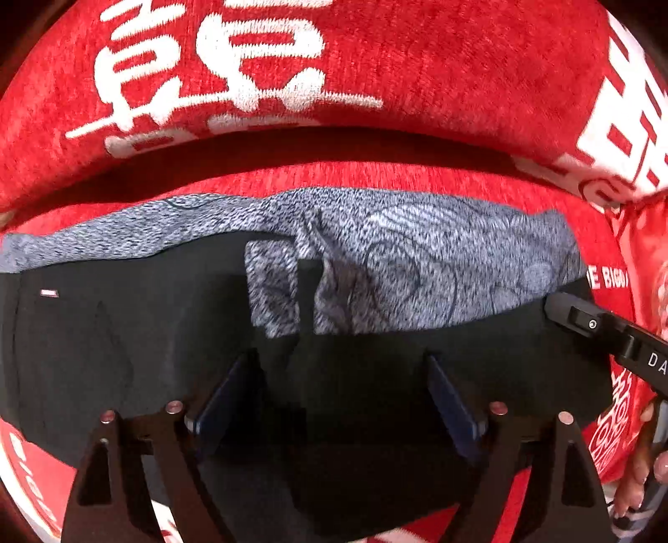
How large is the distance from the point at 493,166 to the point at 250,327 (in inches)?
8.60

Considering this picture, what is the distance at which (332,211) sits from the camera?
0.421ft

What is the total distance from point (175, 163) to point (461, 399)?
21.9 centimetres

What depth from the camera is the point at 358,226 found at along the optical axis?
12.6 centimetres

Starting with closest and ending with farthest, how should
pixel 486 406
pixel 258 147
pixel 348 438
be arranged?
1. pixel 486 406
2. pixel 348 438
3. pixel 258 147

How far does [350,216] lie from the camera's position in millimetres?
127

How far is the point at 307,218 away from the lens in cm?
12.7

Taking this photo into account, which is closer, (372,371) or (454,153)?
(372,371)

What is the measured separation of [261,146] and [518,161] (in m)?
0.229

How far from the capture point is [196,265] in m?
0.127

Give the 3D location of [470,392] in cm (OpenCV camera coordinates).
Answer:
(4.9, 4.0, 7.8)

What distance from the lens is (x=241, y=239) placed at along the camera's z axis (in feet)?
0.424

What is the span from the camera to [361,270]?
4.83 inches

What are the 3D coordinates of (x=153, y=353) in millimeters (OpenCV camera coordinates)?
(-101, 39, 113)

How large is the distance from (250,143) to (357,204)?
0.303ft

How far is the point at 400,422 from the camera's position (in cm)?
10.8

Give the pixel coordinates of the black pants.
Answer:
(125, 355)

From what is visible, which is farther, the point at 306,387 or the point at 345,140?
the point at 345,140
